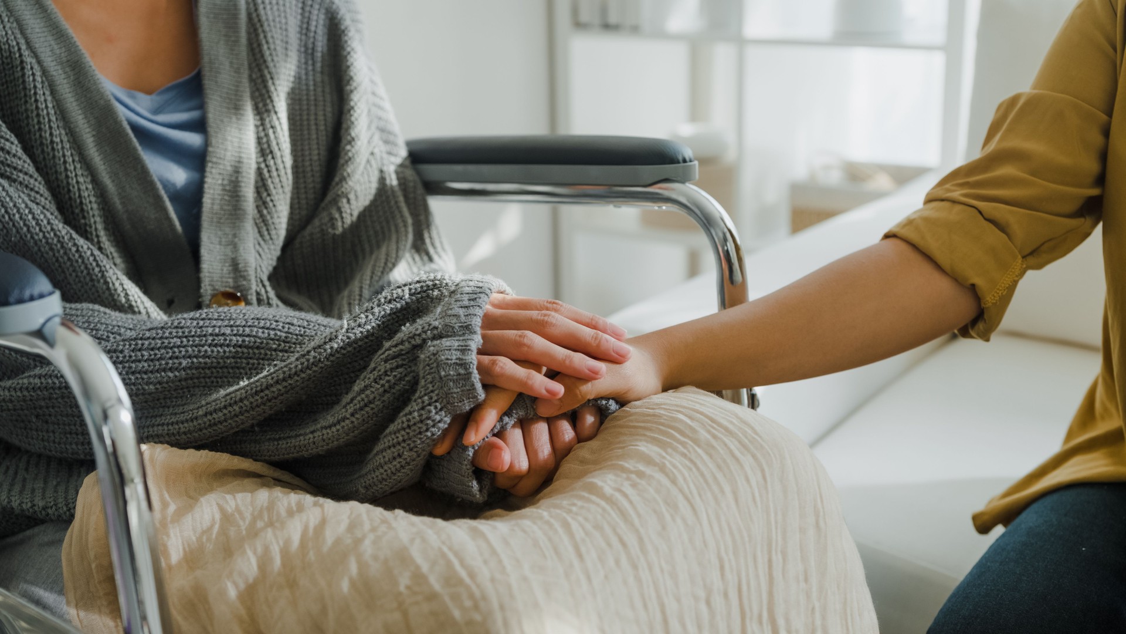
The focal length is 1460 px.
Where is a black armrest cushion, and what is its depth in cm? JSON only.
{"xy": [553, 159], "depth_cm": 128.7}
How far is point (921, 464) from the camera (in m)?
1.43
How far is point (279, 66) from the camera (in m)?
1.33
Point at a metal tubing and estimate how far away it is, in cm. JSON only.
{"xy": [637, 199], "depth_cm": 126.0}
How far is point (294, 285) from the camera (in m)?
1.38
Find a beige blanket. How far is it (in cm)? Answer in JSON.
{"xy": [508, 570], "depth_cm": 90.1}
